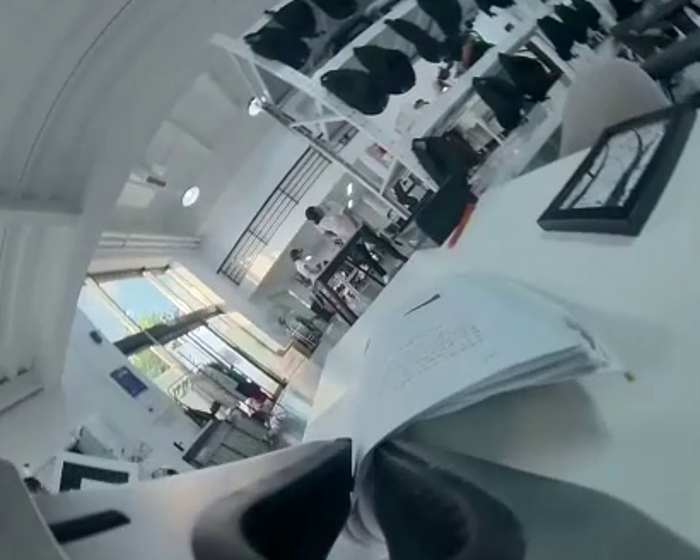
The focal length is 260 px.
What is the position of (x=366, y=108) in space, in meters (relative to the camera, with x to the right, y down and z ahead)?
(0.052, -0.613, 0.847)

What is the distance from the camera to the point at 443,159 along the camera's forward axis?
0.81 metres

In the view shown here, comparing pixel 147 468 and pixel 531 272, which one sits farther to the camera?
pixel 147 468

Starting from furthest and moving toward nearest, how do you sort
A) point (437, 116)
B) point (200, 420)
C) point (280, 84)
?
point (200, 420), point (280, 84), point (437, 116)

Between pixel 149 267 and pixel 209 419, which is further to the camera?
pixel 149 267

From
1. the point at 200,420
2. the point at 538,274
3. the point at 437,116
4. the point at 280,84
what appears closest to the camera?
the point at 538,274

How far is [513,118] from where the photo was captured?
0.81 metres

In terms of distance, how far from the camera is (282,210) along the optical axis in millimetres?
5603

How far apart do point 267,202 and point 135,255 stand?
302.4 centimetres

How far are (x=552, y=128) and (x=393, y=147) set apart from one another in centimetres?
66.5

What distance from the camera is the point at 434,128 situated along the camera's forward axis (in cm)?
88.2

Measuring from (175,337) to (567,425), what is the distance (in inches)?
198.55

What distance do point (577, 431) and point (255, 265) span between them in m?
6.00

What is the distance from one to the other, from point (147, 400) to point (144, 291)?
3207 mm

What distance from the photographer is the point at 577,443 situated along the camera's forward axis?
0.07 m

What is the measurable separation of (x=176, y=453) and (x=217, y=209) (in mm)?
5138

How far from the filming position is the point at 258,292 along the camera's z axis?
18.259 feet

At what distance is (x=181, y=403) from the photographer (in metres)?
2.53

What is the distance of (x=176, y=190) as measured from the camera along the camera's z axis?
4896 millimetres

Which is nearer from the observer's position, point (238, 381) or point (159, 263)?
point (238, 381)

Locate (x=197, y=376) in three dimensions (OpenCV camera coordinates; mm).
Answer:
(-2113, 1267, 3092)

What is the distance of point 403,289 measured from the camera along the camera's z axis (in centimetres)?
54.1

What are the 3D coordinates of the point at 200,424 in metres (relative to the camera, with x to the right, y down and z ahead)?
(-1.704, 1.565, 2.391)
